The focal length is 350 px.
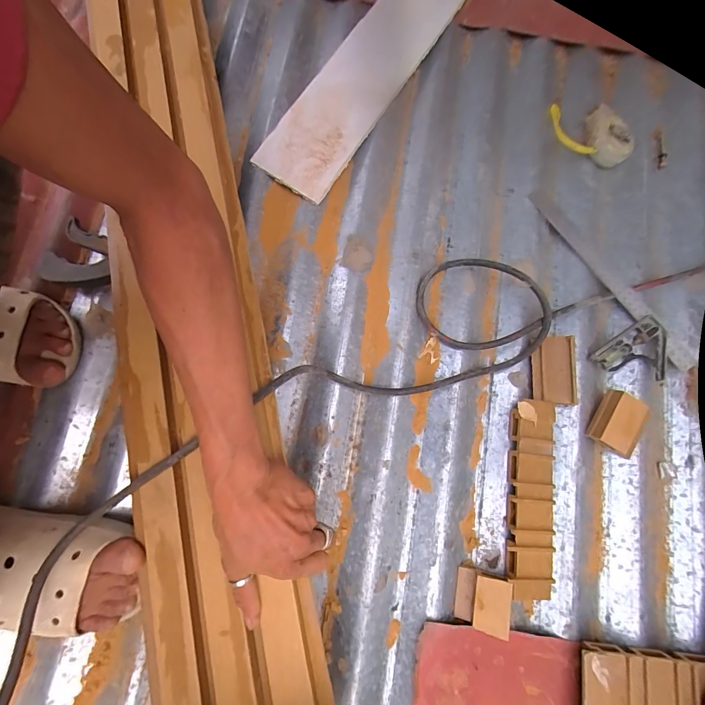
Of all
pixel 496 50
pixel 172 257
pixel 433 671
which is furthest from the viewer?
pixel 496 50

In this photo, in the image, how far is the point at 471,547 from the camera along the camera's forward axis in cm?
41.9

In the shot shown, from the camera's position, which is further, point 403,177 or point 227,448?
point 403,177

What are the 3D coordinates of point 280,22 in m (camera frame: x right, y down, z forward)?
(-0.115, -0.522, 0.561)

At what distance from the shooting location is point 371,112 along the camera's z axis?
1.572 ft

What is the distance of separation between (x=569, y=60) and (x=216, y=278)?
0.63 m

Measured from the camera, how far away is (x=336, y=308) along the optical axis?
1.510 feet

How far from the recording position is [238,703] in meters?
0.31

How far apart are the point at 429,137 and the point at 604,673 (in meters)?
0.66

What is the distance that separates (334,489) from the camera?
1.383 feet

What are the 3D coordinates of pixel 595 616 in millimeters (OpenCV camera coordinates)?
(277, 302, 405)

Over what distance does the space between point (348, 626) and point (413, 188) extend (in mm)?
545

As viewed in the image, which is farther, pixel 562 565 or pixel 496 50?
pixel 496 50

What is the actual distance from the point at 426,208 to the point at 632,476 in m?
0.42

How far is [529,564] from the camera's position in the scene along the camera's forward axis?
0.39m

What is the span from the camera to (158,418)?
37.0cm

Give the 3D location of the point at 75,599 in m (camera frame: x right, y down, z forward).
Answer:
(-0.263, 0.235, 0.336)

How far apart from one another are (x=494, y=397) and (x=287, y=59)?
1.924 ft

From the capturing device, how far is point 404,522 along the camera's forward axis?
42.0 centimetres

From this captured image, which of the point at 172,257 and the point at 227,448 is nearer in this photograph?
the point at 172,257

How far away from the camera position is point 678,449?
439 millimetres

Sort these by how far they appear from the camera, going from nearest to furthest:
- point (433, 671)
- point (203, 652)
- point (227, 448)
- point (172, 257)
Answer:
point (172, 257), point (227, 448), point (203, 652), point (433, 671)

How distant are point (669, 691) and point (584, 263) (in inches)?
18.90
